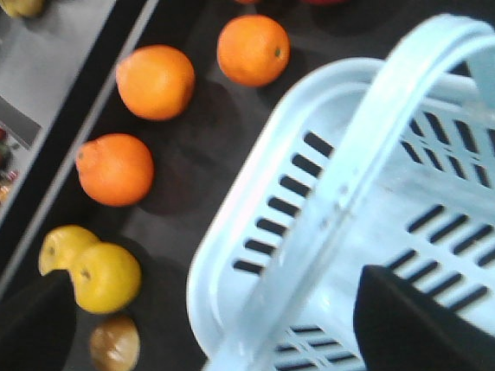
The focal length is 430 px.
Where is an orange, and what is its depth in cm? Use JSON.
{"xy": [154, 77], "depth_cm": 49.4}
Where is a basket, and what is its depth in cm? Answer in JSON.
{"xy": [374, 166], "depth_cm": 12.2}
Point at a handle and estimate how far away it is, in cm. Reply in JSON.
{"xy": [412, 69], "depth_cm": 11.7}
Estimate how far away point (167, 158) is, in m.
0.556
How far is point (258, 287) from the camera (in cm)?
14.1
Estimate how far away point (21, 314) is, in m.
0.092
